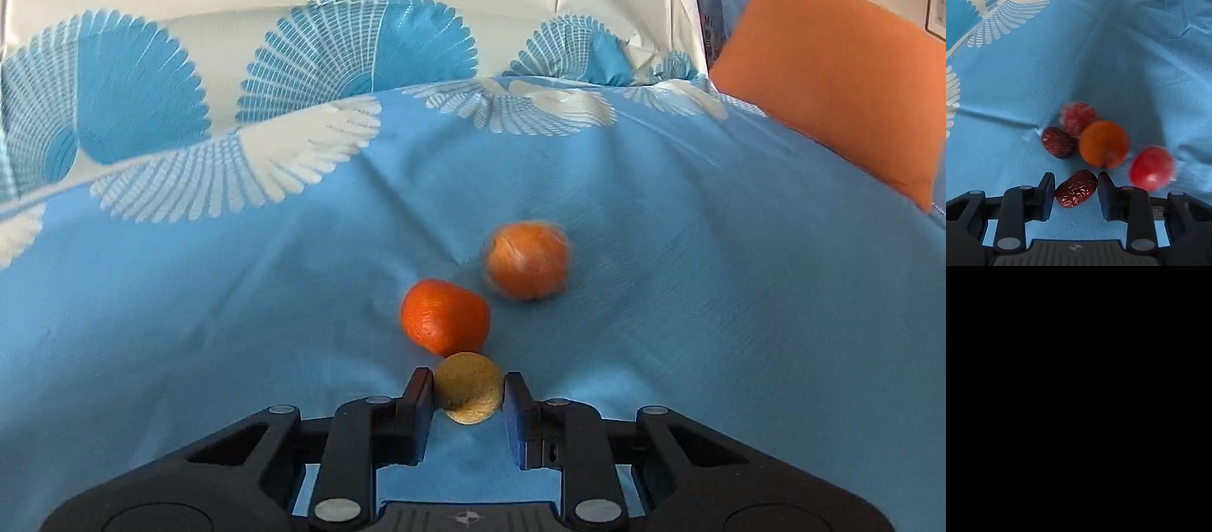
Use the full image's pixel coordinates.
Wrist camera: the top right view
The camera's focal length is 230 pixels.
grip width for the dark red date located at (1056, 143):
2.1 cm
camera proximity the wrinkled red date located at (1075, 188) vs the blue cloth located at (1176, 71):
the wrinkled red date
the dark red date located at (1056, 143) size along longest axis:
3.1 cm
real length of the wrinkled red date located at (1075, 188):
3.0 cm
